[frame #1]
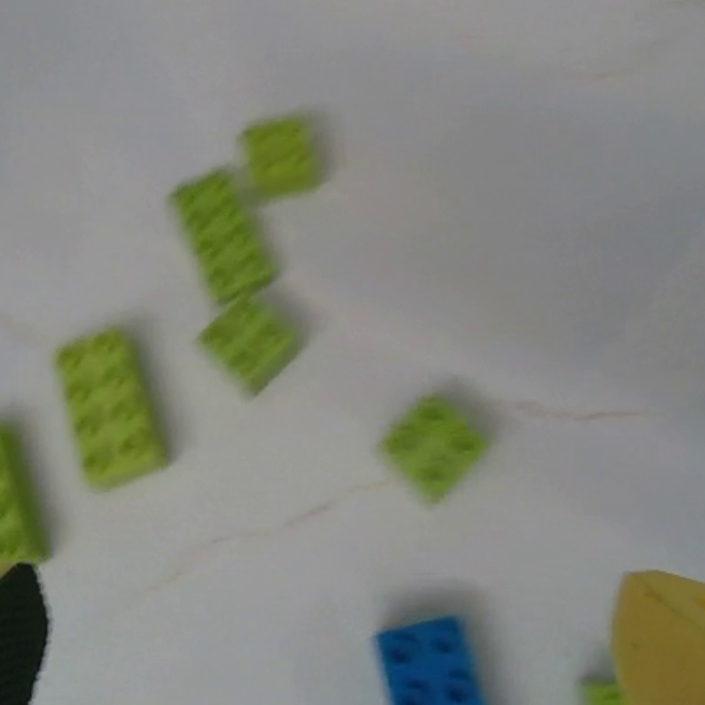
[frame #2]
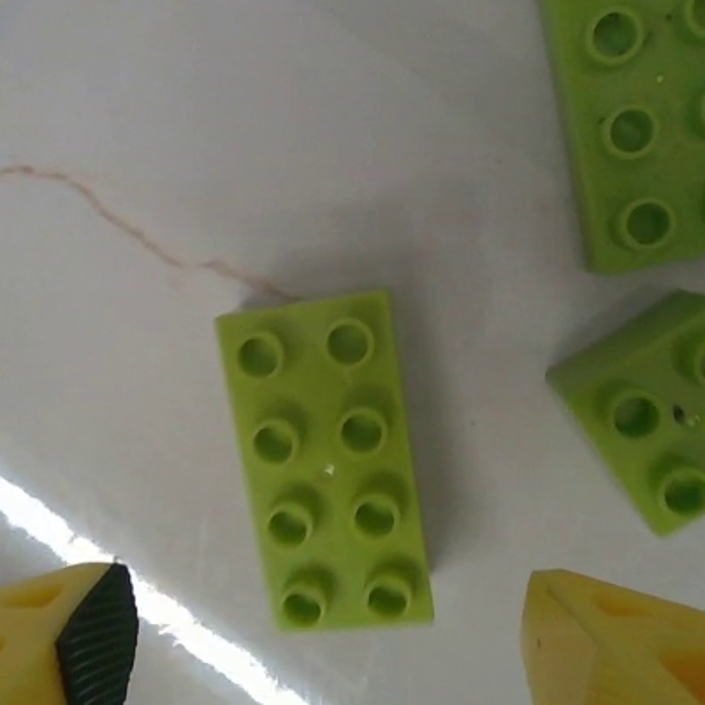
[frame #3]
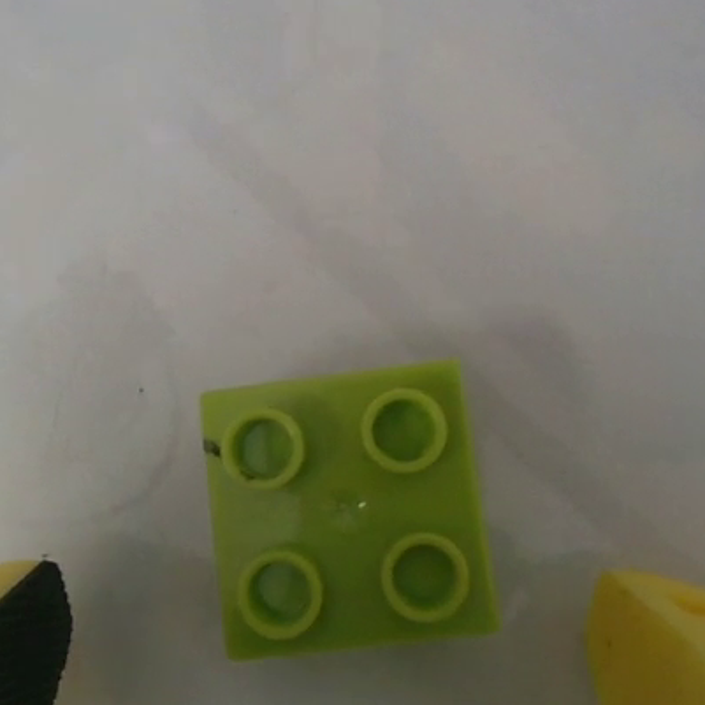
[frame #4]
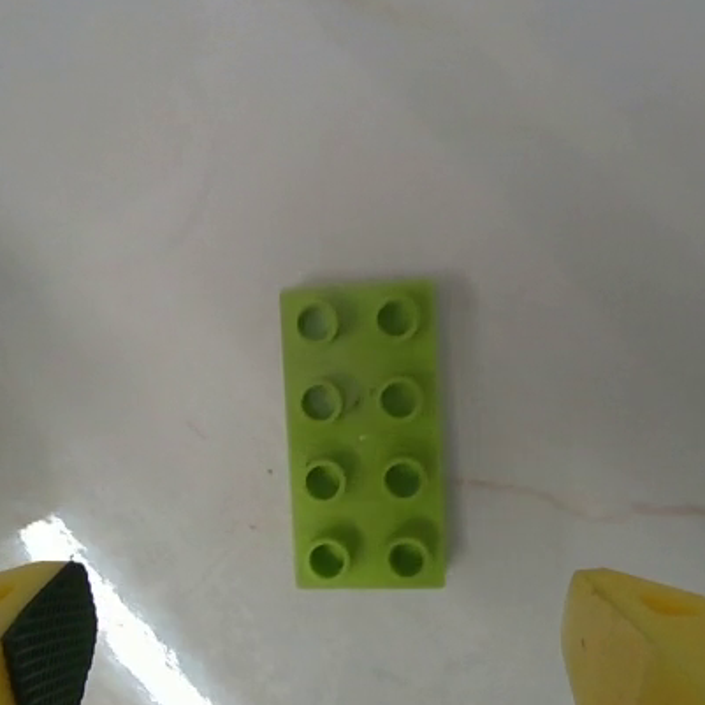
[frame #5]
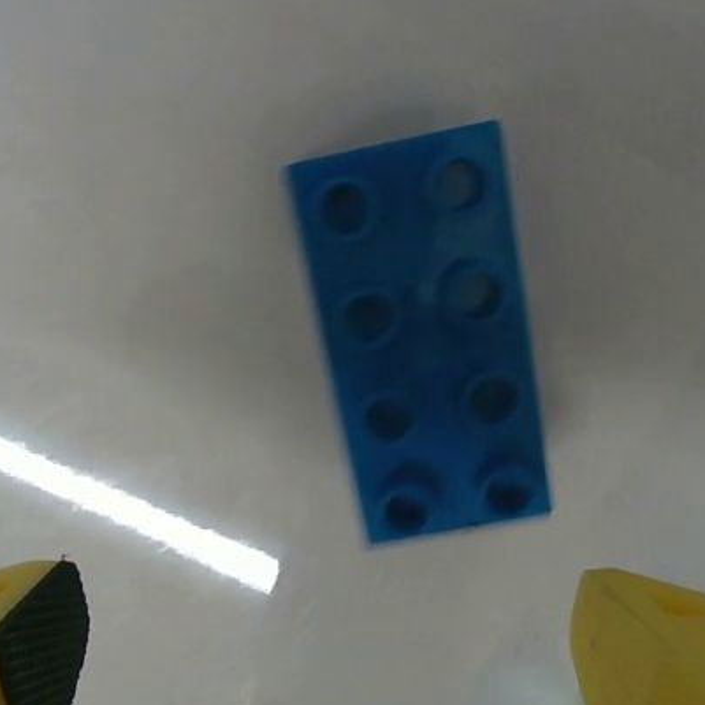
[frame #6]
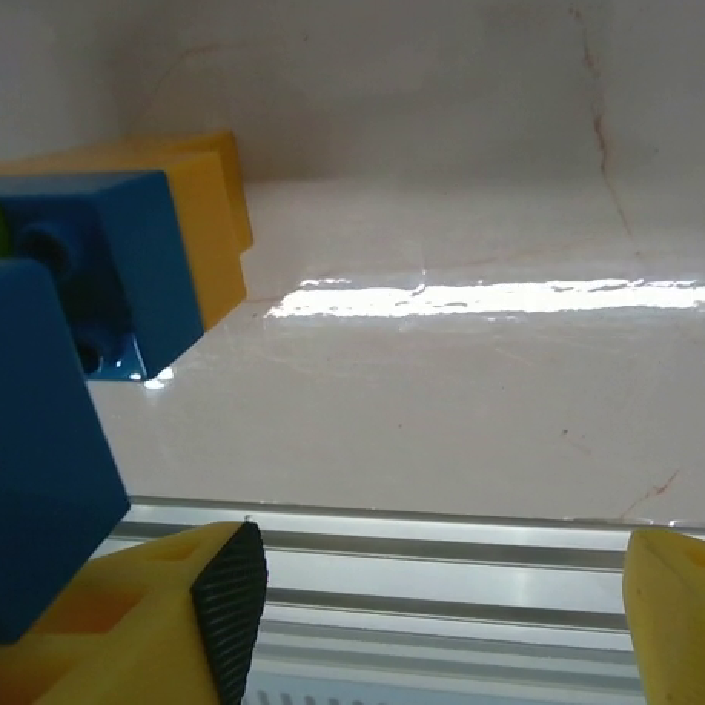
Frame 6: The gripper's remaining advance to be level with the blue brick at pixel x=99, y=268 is 2.5 centimeters.
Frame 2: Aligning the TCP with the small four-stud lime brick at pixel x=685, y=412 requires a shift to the right.
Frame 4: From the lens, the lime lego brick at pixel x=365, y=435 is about 14.2 centimeters away.
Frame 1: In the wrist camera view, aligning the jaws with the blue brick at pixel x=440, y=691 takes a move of 4.0 centimeters to the right and 13.9 centimeters down.
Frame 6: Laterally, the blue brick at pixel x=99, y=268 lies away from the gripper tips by 5.8 centimeters to the left.
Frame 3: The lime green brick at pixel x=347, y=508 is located 2.0 centimeters from the end effector's fingertips.
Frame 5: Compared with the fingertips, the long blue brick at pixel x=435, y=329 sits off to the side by 1.6 centimeters to the right.
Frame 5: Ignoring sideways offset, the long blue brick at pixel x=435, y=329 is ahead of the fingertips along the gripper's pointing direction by 2.4 centimeters.
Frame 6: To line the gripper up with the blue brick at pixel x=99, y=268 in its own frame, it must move 3.8 centimeters up.
